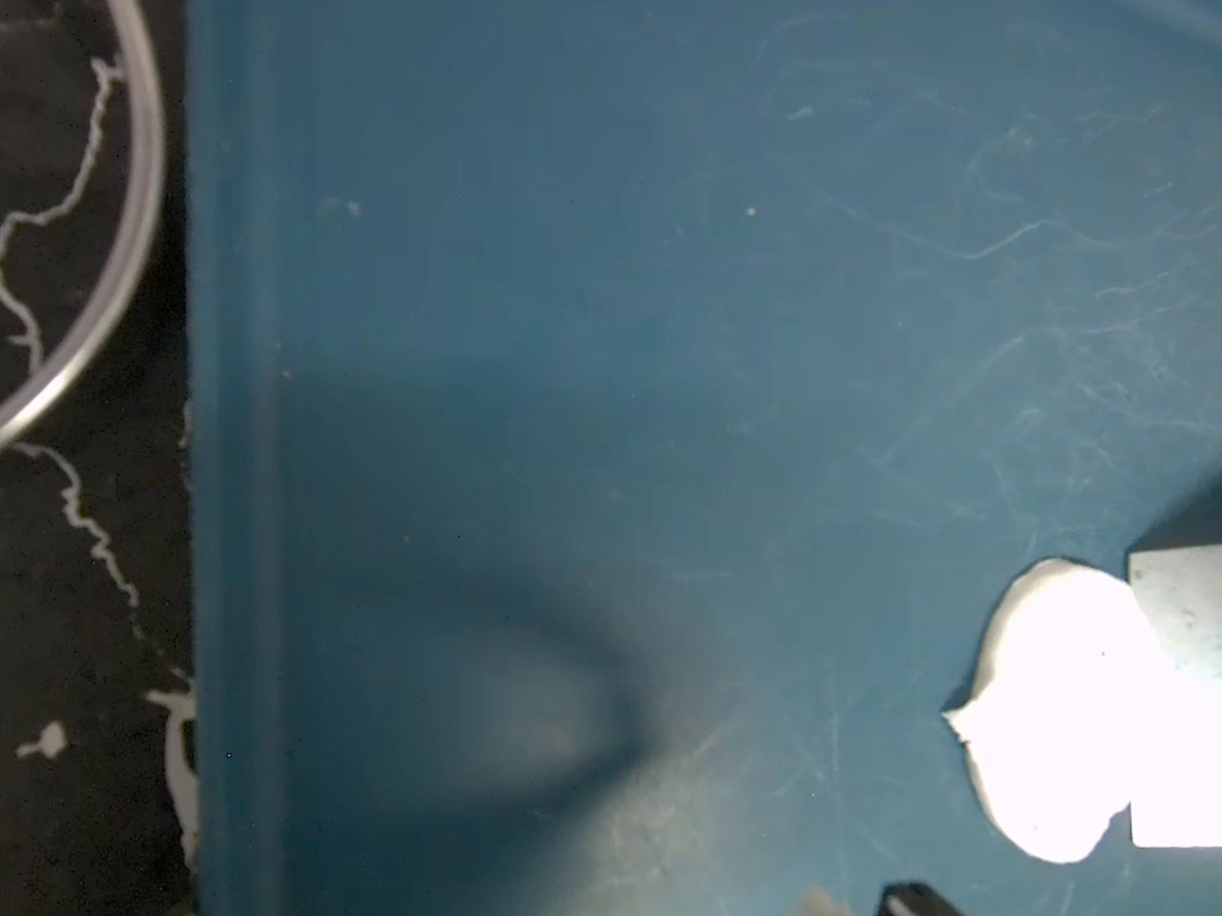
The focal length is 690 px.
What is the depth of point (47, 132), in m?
0.088
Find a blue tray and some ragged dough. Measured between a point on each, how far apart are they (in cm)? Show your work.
Blue tray: pixel (757, 279), depth ≈ 12.3 cm
Ragged dough: pixel (1061, 718), depth ≈ 15.5 cm
Offset across the image ≈ 11.2 cm
Depth offset = 15.5 − 12.3 = 3.2 cm
Total distance = √(offset across the image² + depth offset²) = √(11.2² + 3.2²) = 11.6 cm
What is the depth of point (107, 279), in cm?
9.0
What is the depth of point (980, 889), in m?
0.154
